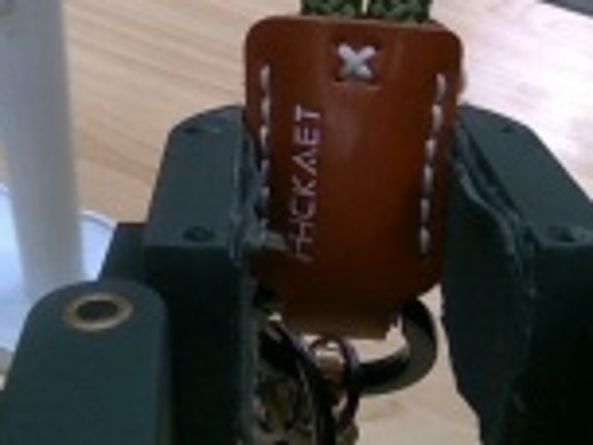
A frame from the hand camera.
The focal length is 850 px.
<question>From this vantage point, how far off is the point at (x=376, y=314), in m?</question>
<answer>Maybe 0.091 m.</answer>
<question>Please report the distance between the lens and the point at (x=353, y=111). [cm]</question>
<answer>It's about 8.5 cm away.</answer>
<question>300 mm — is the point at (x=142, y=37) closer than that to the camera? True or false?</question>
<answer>False.</answer>
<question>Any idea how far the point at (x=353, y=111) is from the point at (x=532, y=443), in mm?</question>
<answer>I get 36 mm.</answer>
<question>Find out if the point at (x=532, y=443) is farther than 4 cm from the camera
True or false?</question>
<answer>True.</answer>
